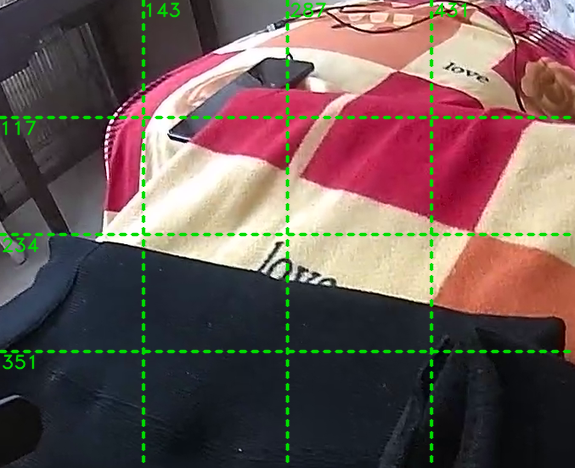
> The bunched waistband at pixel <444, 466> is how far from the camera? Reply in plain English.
The distance between the camera and the bunched waistband at pixel <444, 466> comes out to 0.128 meters.
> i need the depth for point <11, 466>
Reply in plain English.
The estimated depth of point <11, 466> from the camera is 0.201 meters.
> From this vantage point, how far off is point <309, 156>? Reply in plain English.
The z-distance from the camera to point <309, 156> is 0.318 meters.
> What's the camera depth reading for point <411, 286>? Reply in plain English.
The distance from the camera to point <411, 286> is 0.236 meters.
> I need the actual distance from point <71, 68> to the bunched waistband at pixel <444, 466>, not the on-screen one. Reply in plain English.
The bunched waistband at pixel <444, 466> lies at a distance from point <71, 68> of about 2.601 meters.
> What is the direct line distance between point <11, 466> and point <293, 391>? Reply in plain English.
Point <11, 466> and point <293, 391> sit about 0.141 meters from each other.
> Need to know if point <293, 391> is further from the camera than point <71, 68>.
No
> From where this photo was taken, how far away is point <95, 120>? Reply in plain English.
From where the picture was taken, point <95, 120> is about 2.469 meters away.
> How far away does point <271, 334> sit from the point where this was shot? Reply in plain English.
From the lens, point <271, 334> is about 0.212 meters away.
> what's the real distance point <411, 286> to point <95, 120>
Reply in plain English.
The 3D distance between point <411, 286> and point <95, 120> comes to 2.534 meters.
